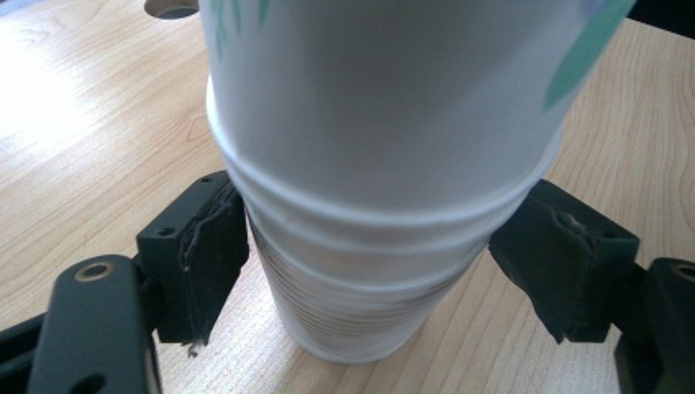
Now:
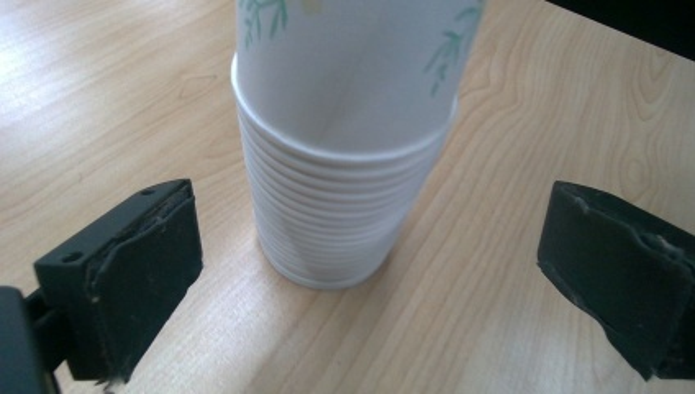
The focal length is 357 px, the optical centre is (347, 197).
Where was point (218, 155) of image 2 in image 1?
hidden
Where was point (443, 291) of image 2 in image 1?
[488, 357]
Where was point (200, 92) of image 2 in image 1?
[210, 133]
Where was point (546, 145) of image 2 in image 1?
[592, 170]
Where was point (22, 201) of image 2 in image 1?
[24, 270]
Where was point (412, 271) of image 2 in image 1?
[451, 334]
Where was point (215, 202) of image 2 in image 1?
hidden
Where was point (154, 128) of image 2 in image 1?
[162, 177]
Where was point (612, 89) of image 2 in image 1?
[660, 98]
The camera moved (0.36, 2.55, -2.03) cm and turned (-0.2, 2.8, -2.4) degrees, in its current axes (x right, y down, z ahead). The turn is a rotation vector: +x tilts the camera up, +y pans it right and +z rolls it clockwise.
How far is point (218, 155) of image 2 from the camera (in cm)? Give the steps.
Same point in image 1: hidden, so can't triangulate
Depth ≈ 21.3 cm
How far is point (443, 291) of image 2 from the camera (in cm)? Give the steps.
Same point in image 1: (488, 357)
Lens distortion: small
With the camera's turn undone = (488, 357) rotated by (0.2, -2.8, 2.4) degrees = (461, 358)
Parallax in y = 358 - 291 = 67 px
Pixels from centre = 358 - 197 = 161 px
Depth = (focal length * move down - pixels from centre * move ahead) / parallax = (357 * 2.55 - 161 * (-2.03)) / 67 = (910.35 - (-326.83)) / 67 = 1237.18 / 67 = 18.5 cm
